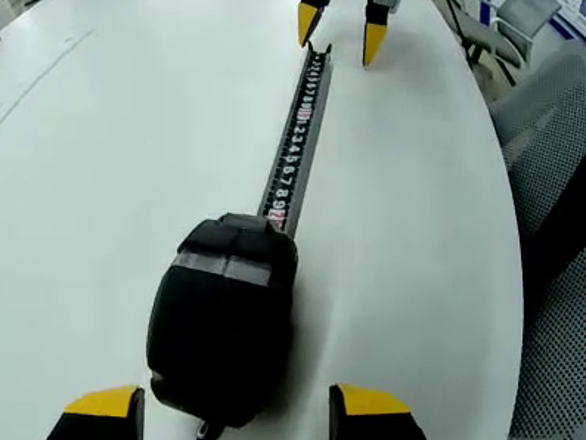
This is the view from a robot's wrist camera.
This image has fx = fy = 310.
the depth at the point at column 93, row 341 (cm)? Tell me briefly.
15.5 cm from the camera.
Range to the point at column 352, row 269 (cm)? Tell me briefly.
Around 19.7 cm.
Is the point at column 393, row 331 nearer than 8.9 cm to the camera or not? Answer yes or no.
No
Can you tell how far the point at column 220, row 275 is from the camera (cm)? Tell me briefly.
9.4 cm, roughly.
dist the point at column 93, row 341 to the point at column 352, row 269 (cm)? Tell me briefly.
approx 17.3 cm
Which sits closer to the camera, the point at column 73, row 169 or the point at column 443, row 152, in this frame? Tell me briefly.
The point at column 73, row 169, it seems.
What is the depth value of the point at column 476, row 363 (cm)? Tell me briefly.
About 17.1 cm.
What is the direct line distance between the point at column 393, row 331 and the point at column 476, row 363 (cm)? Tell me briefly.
Somewhere around 7.1 cm.
